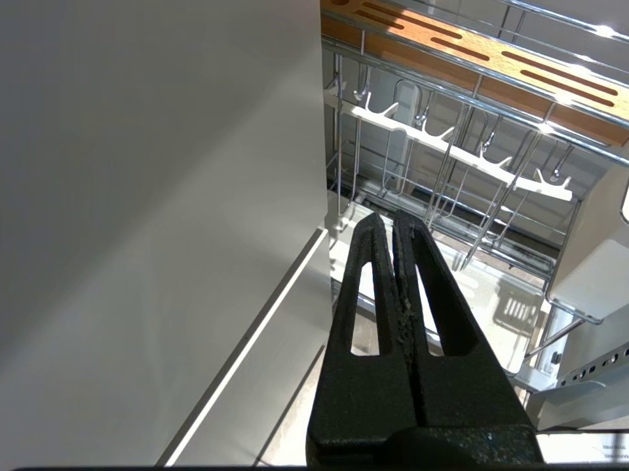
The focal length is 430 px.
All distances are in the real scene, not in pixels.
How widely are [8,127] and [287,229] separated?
0.270 metres

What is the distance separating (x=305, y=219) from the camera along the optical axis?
447mm

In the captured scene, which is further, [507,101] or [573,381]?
[573,381]

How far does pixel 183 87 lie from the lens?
0.745 feet

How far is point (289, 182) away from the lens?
14.87 inches

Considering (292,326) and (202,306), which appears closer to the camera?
(202,306)

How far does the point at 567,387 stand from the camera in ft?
1.854

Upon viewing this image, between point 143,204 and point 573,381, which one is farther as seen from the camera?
point 573,381

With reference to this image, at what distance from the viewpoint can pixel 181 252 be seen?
0.287 meters

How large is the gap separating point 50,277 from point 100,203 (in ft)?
0.133

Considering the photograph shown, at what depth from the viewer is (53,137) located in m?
0.180

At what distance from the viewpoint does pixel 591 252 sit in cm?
35.5

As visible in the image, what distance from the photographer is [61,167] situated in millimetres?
189

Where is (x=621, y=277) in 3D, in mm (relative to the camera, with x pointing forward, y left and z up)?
(350, -274, -37)

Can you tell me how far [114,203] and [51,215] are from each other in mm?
32

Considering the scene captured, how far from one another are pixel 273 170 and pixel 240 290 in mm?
114

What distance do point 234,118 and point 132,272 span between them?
113 mm

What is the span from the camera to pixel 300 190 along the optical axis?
404 millimetres

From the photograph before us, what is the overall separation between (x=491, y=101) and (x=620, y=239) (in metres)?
0.185

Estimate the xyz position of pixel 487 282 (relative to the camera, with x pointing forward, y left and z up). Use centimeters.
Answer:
(69.4, -29.4, -8.0)

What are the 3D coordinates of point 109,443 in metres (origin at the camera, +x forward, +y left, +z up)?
(0.305, 0.142, -0.146)

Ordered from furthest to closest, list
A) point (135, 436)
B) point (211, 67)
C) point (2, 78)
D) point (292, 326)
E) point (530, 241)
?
point (530, 241), point (292, 326), point (135, 436), point (211, 67), point (2, 78)

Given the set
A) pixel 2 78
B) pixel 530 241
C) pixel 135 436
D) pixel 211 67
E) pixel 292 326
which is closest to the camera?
pixel 2 78
